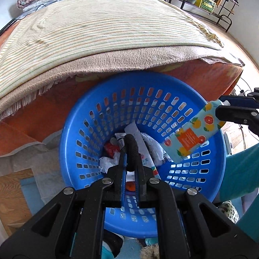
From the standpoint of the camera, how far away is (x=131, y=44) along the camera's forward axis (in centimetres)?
12.5

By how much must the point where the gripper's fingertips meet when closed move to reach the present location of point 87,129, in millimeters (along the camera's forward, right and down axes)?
(75, -73, -31)

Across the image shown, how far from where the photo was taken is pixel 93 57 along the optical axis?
11.2 centimetres

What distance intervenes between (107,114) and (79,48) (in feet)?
0.490

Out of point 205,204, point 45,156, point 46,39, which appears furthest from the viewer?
point 45,156

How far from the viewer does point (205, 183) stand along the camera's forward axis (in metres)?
0.164

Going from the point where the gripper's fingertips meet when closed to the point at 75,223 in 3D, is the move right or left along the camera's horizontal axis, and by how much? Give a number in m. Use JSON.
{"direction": "left", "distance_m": 0.033}

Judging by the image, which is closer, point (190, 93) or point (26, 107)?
point (26, 107)

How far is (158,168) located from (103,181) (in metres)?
0.307

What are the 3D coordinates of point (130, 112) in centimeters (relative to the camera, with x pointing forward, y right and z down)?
(29.8, 0.3, -4.1)

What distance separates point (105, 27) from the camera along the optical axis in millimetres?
140

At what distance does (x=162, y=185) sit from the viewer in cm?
7.4

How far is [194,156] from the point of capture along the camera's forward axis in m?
0.235

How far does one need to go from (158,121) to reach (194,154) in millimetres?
128

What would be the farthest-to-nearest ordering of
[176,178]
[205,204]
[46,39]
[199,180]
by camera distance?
[176,178], [199,180], [46,39], [205,204]

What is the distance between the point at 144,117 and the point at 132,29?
21.8 cm

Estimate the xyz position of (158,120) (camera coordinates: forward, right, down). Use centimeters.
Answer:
(31.1, 7.6, -2.3)

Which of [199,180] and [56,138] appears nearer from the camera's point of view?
[199,180]

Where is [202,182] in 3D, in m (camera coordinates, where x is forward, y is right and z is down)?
(0.173, 0.127, 0.093)

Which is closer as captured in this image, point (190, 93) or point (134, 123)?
point (190, 93)

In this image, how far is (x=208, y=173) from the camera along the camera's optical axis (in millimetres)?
170

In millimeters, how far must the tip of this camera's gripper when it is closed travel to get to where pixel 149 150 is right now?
204

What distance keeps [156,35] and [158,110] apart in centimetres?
16.8

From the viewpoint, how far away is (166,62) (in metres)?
0.138

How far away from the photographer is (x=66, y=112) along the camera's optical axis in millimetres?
202

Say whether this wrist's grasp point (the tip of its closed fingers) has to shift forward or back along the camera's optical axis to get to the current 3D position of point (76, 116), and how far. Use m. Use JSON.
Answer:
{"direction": "forward", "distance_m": 0.023}

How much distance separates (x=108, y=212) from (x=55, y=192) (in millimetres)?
297
